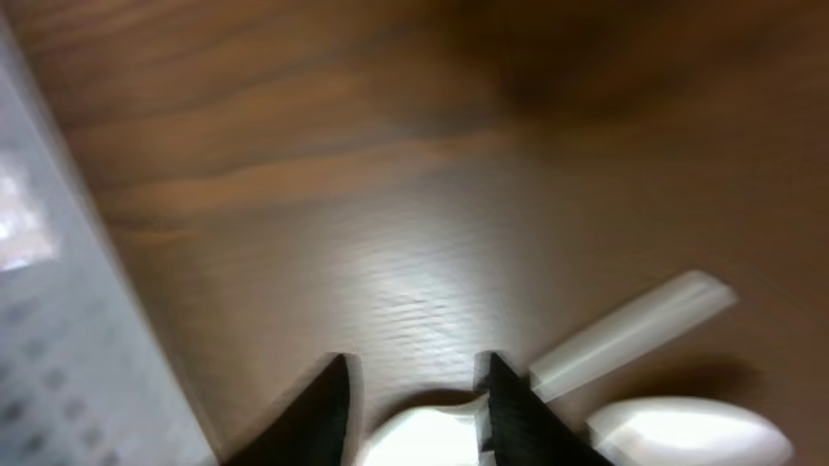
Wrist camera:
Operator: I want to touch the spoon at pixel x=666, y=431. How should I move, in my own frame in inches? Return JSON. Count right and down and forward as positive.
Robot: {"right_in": 4.2, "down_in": 3.1, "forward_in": 2.1}
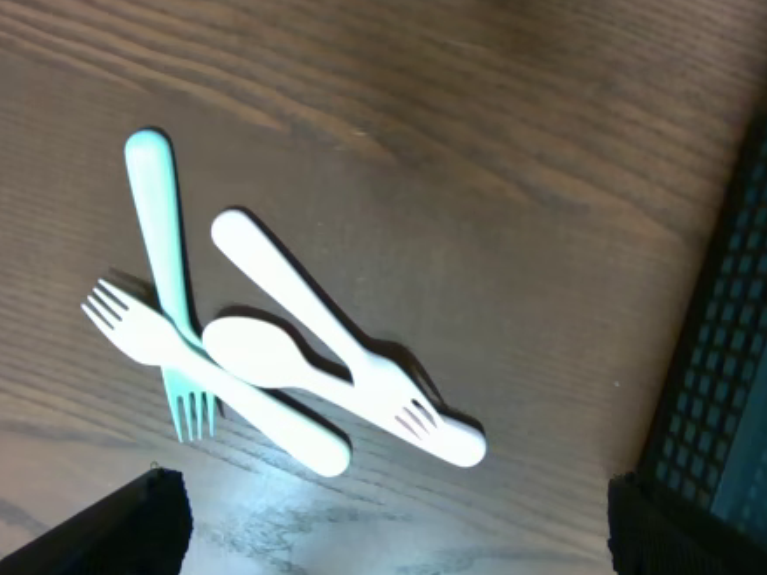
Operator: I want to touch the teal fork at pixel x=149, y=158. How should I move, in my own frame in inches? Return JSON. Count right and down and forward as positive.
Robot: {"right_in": -4.9, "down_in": -0.4, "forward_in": 8.6}
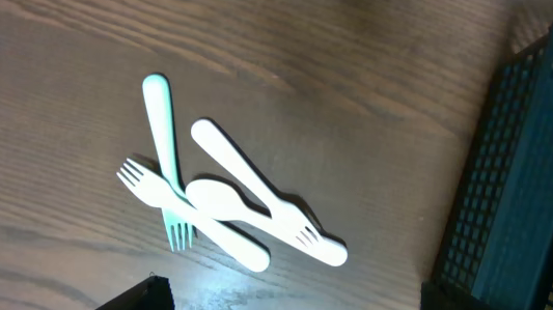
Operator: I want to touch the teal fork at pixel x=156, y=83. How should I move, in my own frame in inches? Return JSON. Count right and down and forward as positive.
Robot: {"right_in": -4.9, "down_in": -0.5, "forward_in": 9.3}
